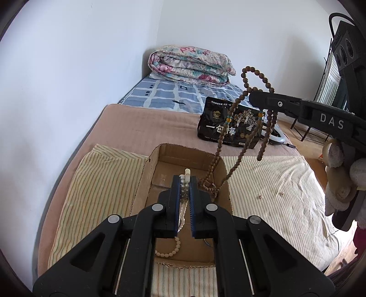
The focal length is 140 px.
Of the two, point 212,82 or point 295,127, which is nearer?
point 212,82

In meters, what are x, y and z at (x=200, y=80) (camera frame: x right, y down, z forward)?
(0.147, -0.546, 1.119)

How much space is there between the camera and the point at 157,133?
477 mm

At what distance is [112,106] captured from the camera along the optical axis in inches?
21.10

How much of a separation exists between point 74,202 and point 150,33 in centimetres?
129.2

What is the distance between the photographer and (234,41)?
1.226 m

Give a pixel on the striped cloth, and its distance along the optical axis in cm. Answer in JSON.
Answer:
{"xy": [270, 182], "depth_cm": 37.9}

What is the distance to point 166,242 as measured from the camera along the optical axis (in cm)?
21.3

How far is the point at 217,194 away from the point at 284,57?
6.704ft

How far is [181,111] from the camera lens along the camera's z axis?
0.655m

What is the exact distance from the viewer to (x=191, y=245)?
217 mm

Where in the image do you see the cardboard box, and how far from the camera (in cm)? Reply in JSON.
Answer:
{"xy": [146, 180], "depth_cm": 28.2}

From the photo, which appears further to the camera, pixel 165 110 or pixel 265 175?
pixel 165 110

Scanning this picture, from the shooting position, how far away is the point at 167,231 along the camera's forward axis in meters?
0.063

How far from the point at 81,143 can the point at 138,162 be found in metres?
0.224

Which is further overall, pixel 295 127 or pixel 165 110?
pixel 295 127

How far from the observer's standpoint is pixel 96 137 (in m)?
0.398

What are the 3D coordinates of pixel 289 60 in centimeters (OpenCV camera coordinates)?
(146.1, -115.2, 126.6)

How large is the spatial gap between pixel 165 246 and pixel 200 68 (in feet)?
3.847
